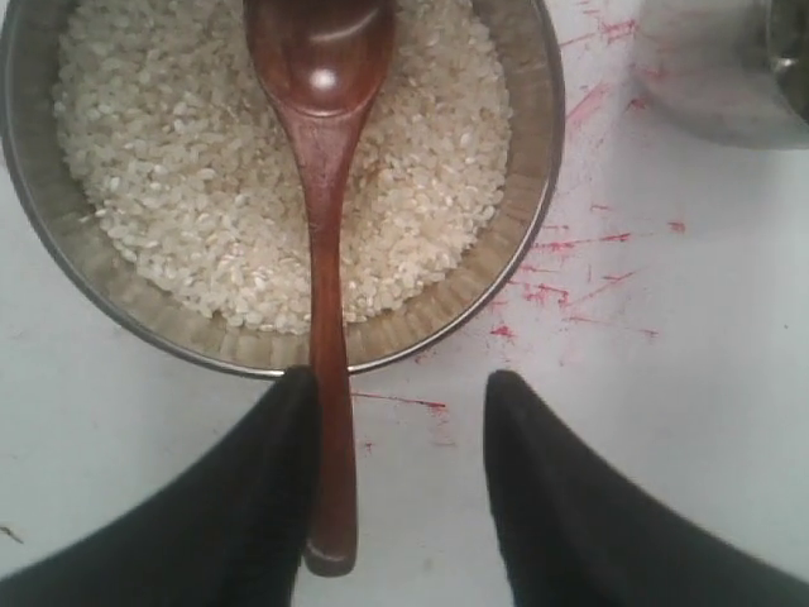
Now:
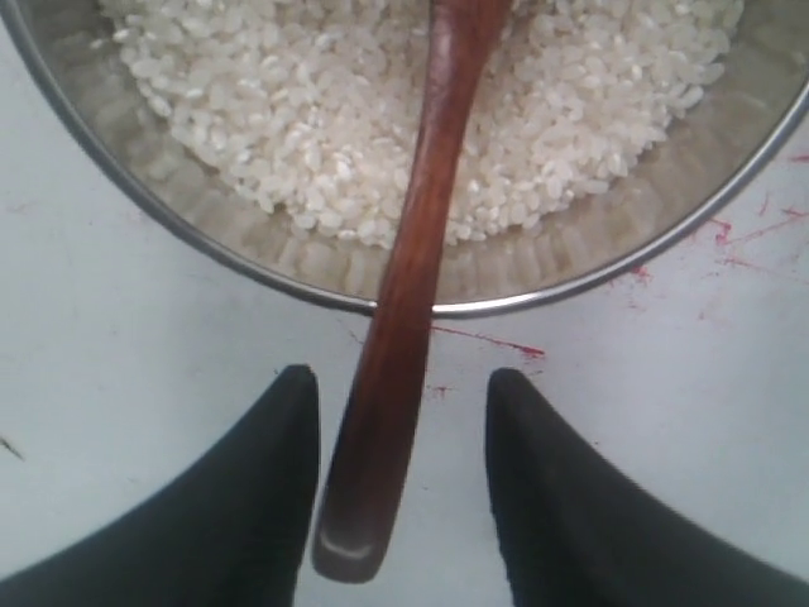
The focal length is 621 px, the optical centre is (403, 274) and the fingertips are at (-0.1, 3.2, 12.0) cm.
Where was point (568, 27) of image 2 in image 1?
[402, 175]
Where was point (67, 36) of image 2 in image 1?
[64, 215]
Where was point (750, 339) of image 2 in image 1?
[603, 378]
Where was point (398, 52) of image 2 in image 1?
[292, 201]
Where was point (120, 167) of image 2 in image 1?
[102, 297]
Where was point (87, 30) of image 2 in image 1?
[78, 211]
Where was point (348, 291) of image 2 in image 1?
[273, 367]
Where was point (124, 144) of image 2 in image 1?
[104, 282]
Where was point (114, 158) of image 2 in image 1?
[98, 292]
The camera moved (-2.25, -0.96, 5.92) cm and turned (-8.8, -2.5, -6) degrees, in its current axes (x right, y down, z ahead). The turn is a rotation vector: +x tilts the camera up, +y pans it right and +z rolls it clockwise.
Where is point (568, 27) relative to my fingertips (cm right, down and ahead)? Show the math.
Match in image 1: (402, 175)
Lens distortion: small
Without the rotation = (402, 175) rotated by (8.8, 2.5, 6) degrees = (445, 76)
Shift in x = 445 - 568 = -123 px
Pixels from centre = 445 - 403 = 42 px
Depth = (focal length × move right - pixels from centre × move ahead) / shift = (621 × (-2.25) - 42 × 5.92) / (-123) = (-1397.25 - 248.64) / (-123) = -1645.89 / (-123) = 13.4 cm
Right of the camera = (x - centre x) × depth / focal length = (568 - 403) × 13.4 / 621 = 3.6 cm
Down from the camera = (y - centre y) × depth / focal length = (27 - 274) × 13.4 / 621 = -5.3 cm
From the fingertips = (right, down, depth) - fingertips = (3.6, -5.3, 13.4) - (-0.1, 3.2, 12.0) = (3.7, -8.5, 1.4) cm
Between the fingers? no
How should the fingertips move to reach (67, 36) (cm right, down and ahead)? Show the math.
Match in image 1: (64, 215)
Lens distortion: small
Without the rotation = (64, 215) rotated by (8.8, 2.5, 6) degrees = (102, 85)
Shift in y = 85 - 36 = 49 px
Pixels from centre = 85 - 274 = -189 px
Depth = (focal length × move down - pixels from centre × move ahead) / shift = (621 × (-0.96) - (-189) × 5.92) / 49 = (-596.16 - (-1118.88)) / 49 = 522.72 / 49 = 10.7 cm
Right of the camera = (x - centre x) × depth / focal length = (67 - 403) × 10.7 / 621 = -5.8 cm
Down from the camera = (y - centre y) × depth / focal length = (36 - 274) × 10.7 / 621 = -4.1 cm
From the fingertips = (right, down, depth) - fingertips = (-5.8, -4.1, 10.7) - (-0.1, 3.2, 12.0) = (-5.7, -7.3, -1.3) cm
Between the fingers? no
